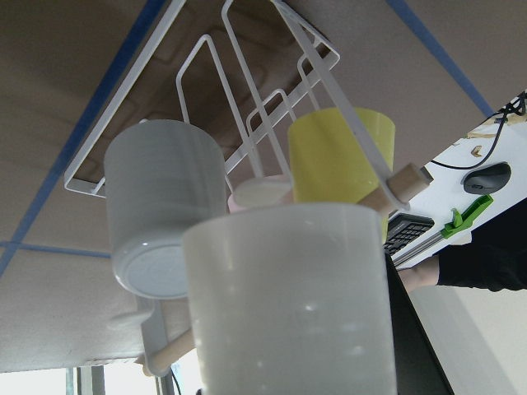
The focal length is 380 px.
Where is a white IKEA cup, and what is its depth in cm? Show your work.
Position in the image: (163, 164)
Endpoints: (161, 120), (172, 298)
Size in pixels = √((172 - 161)² + (298 - 120)²) = 178 px
Actual size ≈ 10.0 cm
Distance from the camera = focal length × actual size / size in pixels = 380 × 10.0 / 178 = 21.3 cm
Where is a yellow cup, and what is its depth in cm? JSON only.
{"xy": [332, 170], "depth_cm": 23.4}
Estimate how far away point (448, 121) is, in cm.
44.6
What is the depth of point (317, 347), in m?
0.107
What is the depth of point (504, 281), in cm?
116.4
